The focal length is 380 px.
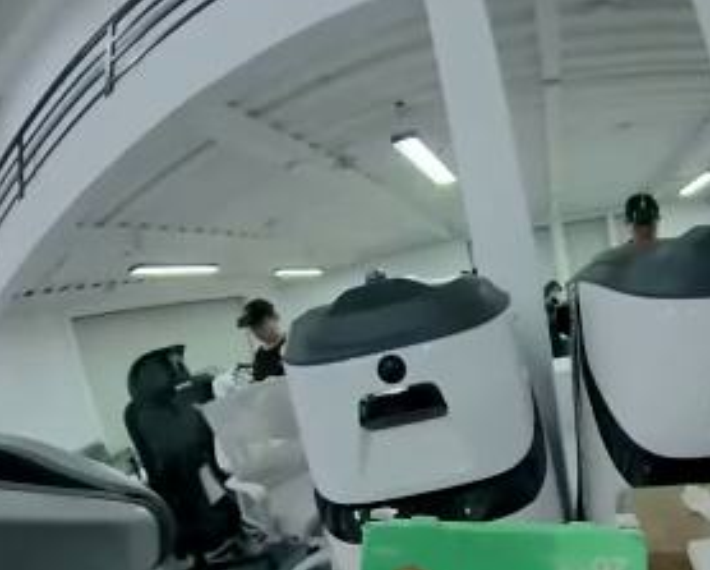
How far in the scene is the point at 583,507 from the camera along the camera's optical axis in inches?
29.71

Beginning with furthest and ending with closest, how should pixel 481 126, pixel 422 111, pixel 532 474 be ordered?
pixel 422 111 → pixel 481 126 → pixel 532 474

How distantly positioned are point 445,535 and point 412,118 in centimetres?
339.2

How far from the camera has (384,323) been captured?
71.5cm

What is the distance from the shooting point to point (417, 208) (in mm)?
4958

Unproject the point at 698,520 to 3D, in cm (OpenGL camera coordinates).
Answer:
(40.2, -26.0, -27.7)

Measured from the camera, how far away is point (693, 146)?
11.314ft

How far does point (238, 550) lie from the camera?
1.803 meters

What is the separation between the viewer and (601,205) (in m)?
4.265

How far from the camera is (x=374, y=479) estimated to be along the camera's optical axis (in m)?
0.694

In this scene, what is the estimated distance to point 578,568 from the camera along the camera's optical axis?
2.07 inches

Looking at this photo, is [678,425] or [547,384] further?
[547,384]

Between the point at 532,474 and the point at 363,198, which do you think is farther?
the point at 363,198

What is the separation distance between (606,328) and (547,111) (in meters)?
2.799

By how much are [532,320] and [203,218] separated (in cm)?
358.4

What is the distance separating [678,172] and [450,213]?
2.920 metres

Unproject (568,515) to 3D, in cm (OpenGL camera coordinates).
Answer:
(50.9, -55.7, -73.8)

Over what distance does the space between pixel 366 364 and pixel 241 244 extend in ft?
14.914

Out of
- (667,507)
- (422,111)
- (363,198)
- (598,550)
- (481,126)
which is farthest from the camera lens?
(363,198)

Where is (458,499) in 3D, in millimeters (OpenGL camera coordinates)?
(179, -402, -644)

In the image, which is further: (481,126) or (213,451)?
(213,451)

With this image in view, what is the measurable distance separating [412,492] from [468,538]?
2.255 feet

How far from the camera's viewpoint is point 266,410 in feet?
5.742
